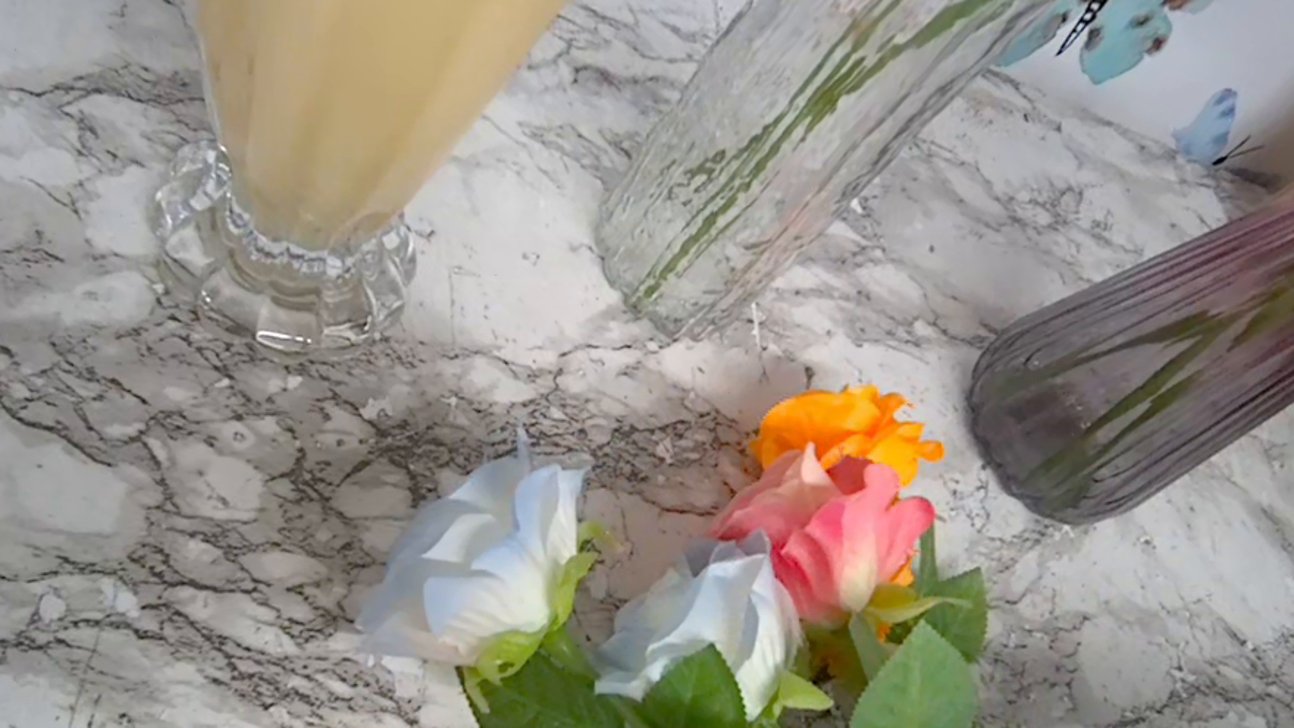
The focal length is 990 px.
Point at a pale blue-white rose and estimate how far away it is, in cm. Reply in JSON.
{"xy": [716, 602], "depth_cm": 29.7}
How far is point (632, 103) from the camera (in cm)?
47.4
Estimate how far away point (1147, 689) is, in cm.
47.6
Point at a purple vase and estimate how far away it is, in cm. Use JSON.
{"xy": [1147, 369], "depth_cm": 41.5}
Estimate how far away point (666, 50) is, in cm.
50.1
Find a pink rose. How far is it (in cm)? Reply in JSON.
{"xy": [843, 529], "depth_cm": 33.0}
